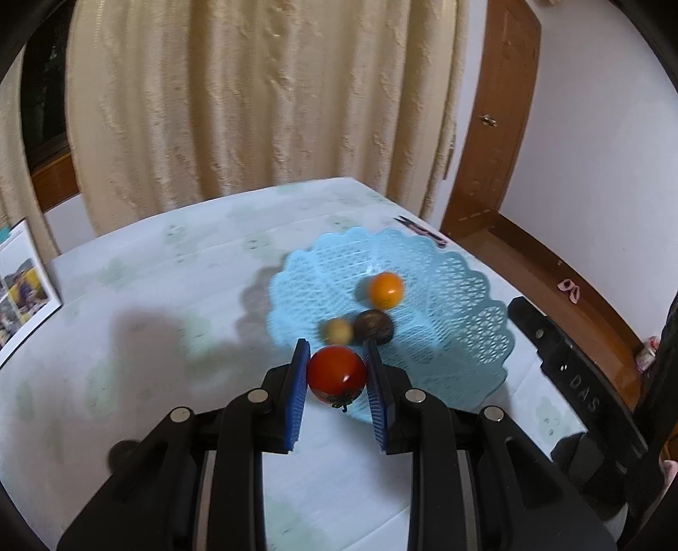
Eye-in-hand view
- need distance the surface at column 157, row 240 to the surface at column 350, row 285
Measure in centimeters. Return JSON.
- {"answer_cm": 29.7}
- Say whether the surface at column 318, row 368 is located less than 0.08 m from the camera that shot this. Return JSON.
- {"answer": false}
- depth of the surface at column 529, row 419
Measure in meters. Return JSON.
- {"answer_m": 0.174}
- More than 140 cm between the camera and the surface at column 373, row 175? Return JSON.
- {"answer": false}
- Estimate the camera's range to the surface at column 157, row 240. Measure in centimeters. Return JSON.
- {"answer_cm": 32.6}
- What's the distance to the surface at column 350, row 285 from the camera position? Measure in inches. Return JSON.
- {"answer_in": 11.0}
